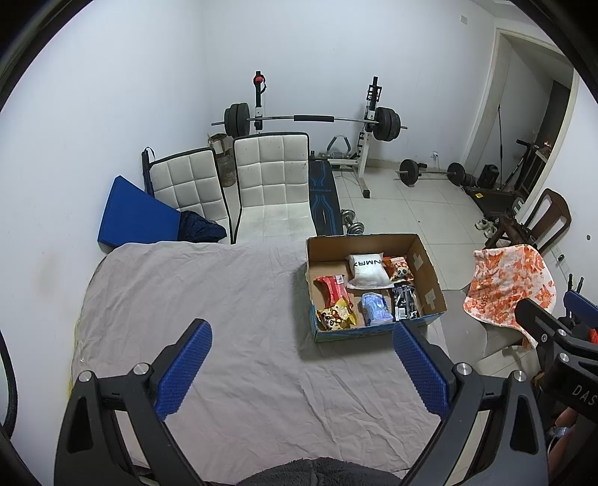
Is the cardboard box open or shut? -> The cardboard box is open at the top.
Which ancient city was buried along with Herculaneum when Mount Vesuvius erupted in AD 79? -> Pompeii was buried along with Herculaneum in that eruption.
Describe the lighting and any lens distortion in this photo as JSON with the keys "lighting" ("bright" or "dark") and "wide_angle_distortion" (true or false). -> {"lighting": "bright", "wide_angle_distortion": true}
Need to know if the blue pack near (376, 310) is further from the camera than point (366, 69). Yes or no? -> No
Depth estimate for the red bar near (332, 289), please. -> Depth: 58.4 centimeters.
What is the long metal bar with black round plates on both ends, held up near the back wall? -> A barbell
